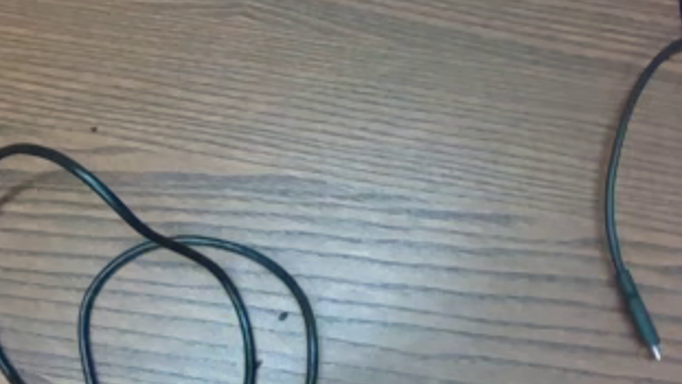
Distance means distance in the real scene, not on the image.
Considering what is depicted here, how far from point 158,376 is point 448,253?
0.15 metres

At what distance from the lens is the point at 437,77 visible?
37.3 cm

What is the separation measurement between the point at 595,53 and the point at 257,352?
8.86 inches

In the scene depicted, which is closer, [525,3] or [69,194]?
[69,194]

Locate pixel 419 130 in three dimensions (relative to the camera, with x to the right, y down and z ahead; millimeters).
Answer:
(38, -31, 365)

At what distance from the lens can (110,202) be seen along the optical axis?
0.35m

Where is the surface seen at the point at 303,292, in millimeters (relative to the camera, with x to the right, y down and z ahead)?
(-19, 48, 342)

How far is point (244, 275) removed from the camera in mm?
343

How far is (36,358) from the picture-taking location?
0.33 metres

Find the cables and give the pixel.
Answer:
[185, 251]

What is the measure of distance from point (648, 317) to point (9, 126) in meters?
0.32

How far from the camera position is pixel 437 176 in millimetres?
359

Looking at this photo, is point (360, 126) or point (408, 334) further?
point (360, 126)

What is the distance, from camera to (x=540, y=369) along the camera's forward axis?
0.34 meters

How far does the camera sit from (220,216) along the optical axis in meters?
0.35

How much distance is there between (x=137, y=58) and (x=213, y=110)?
0.05 metres

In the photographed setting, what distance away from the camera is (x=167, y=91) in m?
0.37

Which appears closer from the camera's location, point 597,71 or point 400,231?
point 400,231
